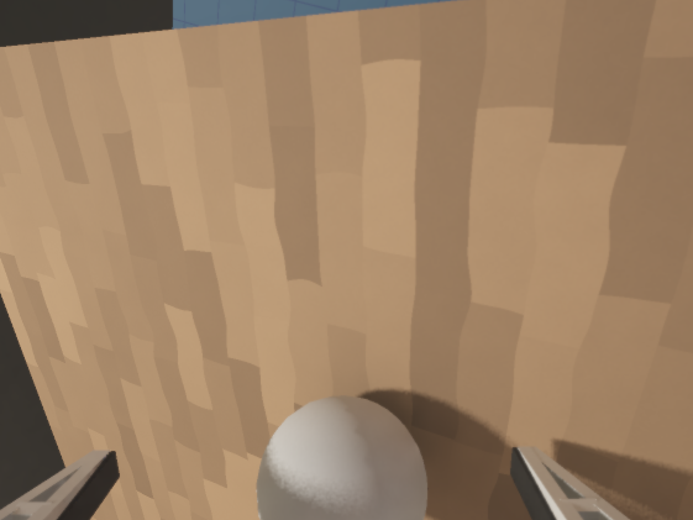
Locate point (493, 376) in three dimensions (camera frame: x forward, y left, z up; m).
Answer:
(0.099, -0.033, -0.026)

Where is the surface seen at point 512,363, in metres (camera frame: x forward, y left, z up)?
(0.096, -0.036, -0.022)

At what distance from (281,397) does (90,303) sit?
0.275 feet

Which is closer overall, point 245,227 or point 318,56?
point 318,56

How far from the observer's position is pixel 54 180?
14.5cm

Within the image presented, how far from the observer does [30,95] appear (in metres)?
0.135

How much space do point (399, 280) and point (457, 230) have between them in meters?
0.018

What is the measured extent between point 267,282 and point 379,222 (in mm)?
39

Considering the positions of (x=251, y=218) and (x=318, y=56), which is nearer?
(x=318, y=56)

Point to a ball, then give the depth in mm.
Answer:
(341, 482), 87 mm

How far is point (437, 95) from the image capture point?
0.272ft

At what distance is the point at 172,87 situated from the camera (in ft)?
0.360

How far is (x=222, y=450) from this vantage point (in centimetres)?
15.9

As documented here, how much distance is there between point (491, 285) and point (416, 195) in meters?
0.024

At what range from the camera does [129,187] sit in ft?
0.428

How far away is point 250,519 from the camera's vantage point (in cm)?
16.8

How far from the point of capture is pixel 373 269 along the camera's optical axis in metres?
0.103
